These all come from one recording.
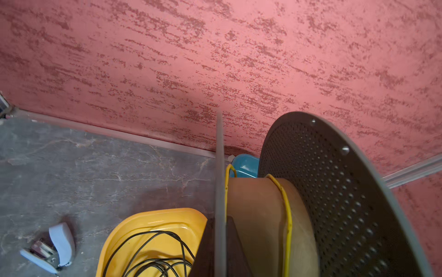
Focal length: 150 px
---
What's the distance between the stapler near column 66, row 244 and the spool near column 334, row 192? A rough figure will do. 0.35 m
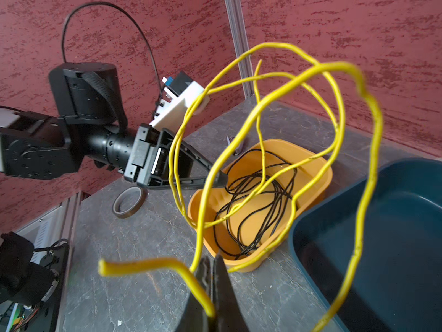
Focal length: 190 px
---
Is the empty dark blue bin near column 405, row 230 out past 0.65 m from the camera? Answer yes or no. no
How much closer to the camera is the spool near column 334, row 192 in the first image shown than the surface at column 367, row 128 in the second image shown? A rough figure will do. 0.37 m
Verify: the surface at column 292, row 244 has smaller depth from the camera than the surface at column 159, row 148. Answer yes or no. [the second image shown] no
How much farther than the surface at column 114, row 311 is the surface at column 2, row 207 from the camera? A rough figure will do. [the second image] 0.21 m
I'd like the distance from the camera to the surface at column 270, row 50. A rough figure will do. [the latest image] 0.58 m
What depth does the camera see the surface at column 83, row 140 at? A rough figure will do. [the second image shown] 0.24 m
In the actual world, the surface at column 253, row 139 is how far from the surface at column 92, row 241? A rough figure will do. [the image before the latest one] 0.39 m
